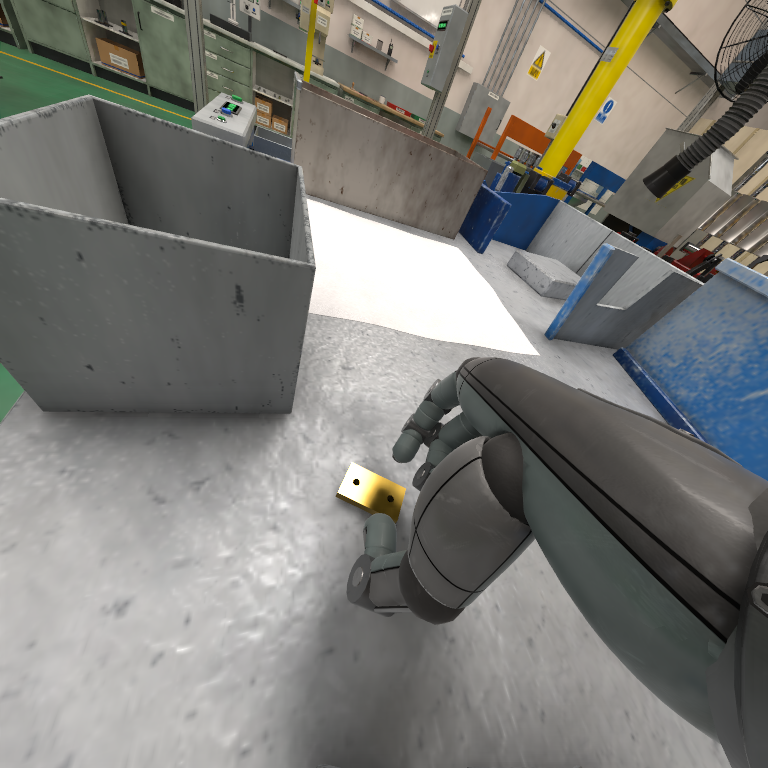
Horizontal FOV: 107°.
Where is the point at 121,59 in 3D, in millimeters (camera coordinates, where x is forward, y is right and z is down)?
(3244, -3033, -3750)

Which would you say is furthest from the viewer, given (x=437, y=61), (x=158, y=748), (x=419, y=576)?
(x=437, y=61)

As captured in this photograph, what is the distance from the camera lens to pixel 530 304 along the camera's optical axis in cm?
66.1

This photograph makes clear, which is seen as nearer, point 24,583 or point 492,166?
point 24,583

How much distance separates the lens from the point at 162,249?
13.2 cm

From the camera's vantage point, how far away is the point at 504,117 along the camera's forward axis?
492.0cm

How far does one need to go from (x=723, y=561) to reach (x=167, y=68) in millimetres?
5622

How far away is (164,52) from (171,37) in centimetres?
17.2

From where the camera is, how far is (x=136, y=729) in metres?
0.122

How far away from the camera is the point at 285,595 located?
16.8cm

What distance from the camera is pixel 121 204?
26.4 cm

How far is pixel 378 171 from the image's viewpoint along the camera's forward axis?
2.121ft

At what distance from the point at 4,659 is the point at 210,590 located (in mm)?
77

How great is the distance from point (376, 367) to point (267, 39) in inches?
232.13

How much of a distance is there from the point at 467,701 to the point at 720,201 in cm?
388.3

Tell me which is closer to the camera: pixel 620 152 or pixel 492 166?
pixel 492 166

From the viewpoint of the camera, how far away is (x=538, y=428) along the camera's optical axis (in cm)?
7.6

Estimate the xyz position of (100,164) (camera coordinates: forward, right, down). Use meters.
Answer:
(0.229, -0.232, -0.179)

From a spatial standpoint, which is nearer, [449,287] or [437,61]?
[449,287]

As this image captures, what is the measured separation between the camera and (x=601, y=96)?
1.664 meters

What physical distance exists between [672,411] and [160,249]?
70.6cm

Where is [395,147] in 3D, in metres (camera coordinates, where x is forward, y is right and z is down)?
(0.620, 0.025, -0.522)

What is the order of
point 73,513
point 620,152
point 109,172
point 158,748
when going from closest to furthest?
point 158,748 < point 73,513 < point 109,172 < point 620,152
